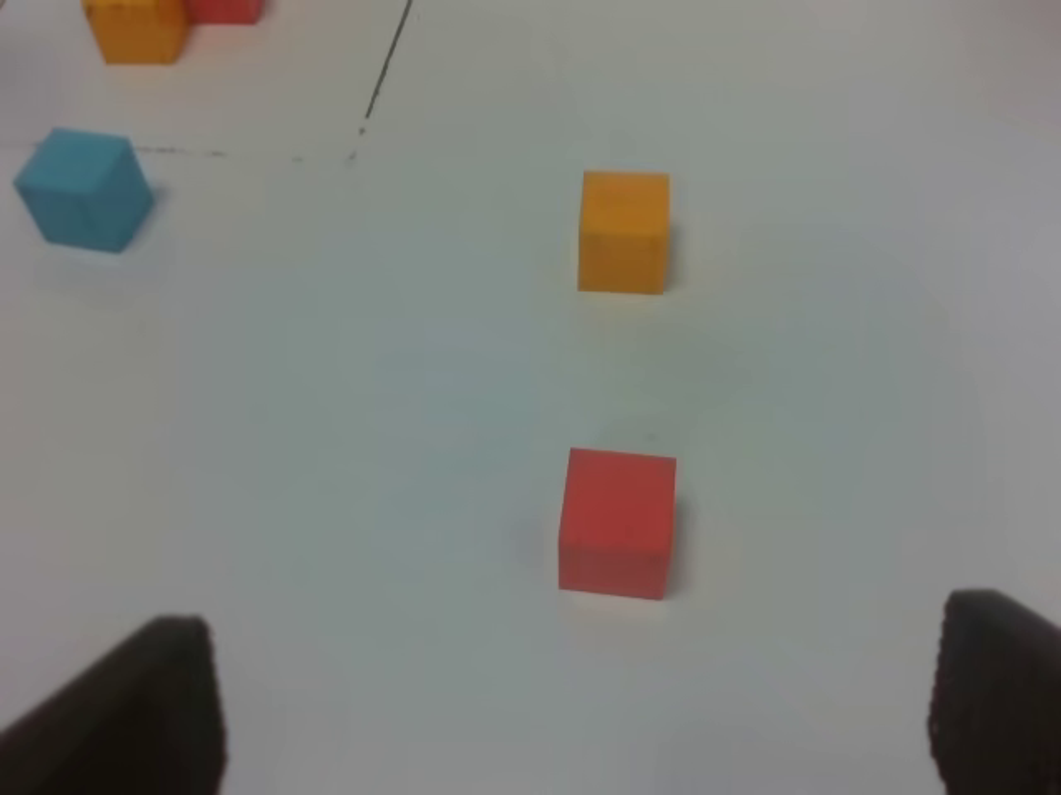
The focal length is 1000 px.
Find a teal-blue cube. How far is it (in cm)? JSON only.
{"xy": [83, 189], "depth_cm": 42.6}
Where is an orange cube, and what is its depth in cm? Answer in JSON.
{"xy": [624, 236], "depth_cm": 41.0}
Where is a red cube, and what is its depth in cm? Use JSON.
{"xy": [617, 520], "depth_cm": 33.2}
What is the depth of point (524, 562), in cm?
36.1
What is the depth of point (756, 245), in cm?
45.3
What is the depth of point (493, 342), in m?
0.422
